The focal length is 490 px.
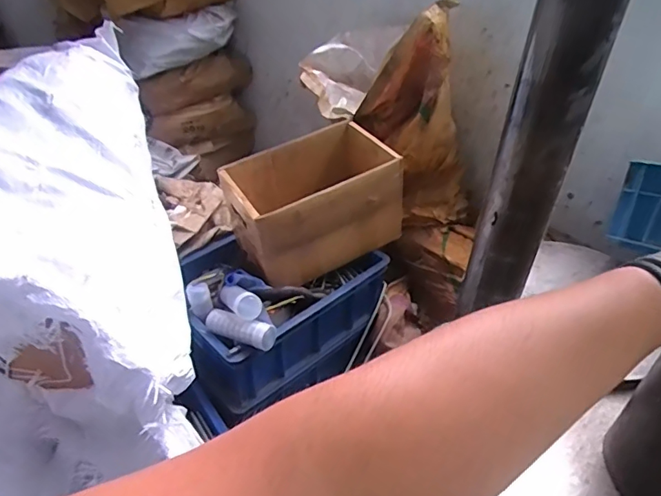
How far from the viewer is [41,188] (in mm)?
728

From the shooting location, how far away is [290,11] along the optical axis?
148.3 centimetres

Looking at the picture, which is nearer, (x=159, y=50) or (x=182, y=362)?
(x=182, y=362)

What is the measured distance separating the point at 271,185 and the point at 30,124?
45.0 centimetres

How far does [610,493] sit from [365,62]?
978 millimetres

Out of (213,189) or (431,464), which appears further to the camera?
(213,189)

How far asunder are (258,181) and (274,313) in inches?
11.77

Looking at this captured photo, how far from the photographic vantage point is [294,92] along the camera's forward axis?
1.603 m

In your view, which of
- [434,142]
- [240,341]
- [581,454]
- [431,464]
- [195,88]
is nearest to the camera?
[431,464]

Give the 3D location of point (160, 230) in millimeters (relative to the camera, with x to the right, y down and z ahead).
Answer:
(-273, -28, 797)

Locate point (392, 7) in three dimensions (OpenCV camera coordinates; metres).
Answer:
(0.153, -0.590, 1.216)

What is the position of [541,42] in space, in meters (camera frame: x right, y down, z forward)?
(0.167, -0.161, 0.388)

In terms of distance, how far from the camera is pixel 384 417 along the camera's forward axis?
0.704ft

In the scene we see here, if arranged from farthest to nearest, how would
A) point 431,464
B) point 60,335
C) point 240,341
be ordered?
point 240,341 > point 60,335 > point 431,464

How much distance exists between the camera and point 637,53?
85.6cm

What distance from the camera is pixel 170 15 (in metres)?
1.429

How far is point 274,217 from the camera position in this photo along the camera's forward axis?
2.835ft

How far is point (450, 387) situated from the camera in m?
0.233

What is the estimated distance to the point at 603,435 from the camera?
0.545m

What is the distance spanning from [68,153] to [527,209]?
76.6 centimetres

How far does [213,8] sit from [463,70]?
0.805 meters

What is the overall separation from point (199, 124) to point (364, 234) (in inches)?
35.70

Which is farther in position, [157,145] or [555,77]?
[157,145]
